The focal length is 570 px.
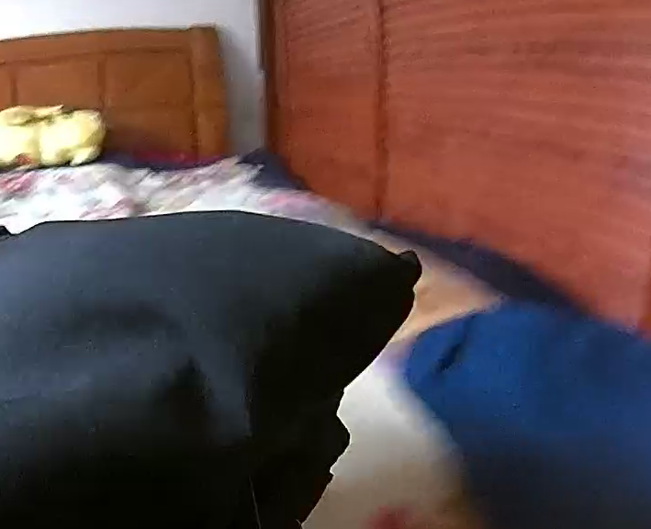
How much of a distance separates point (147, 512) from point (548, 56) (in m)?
0.686

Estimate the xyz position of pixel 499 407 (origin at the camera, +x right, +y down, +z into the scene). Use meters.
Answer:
(0.099, 0.076, 0.299)

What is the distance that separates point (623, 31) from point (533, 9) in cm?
15.2

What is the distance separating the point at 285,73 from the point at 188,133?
18.94 inches

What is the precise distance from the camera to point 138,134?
181.0cm

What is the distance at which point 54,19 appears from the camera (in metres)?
1.706

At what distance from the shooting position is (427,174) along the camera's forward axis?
91.4 centimetres

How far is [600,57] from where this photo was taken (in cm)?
54.0

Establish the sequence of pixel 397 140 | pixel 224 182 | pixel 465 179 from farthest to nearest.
pixel 224 182, pixel 397 140, pixel 465 179

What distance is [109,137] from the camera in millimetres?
1773

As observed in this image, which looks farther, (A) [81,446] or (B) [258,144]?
(B) [258,144]

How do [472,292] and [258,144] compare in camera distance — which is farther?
[258,144]

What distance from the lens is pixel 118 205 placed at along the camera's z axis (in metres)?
1.265

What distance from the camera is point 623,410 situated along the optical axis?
26.4 cm

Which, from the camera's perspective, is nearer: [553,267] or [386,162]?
[553,267]

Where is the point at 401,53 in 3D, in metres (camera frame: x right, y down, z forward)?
(0.147, -0.368, 0.946)

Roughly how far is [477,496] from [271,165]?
1.436m

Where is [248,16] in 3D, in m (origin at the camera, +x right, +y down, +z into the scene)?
(-0.245, -0.933, 1.963)

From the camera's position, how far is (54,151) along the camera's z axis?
1.527 meters

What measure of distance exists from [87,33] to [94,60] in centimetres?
10.7

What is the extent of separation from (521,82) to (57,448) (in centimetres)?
72.0

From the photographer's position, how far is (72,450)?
63 mm

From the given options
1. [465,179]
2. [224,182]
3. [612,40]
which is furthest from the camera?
[224,182]
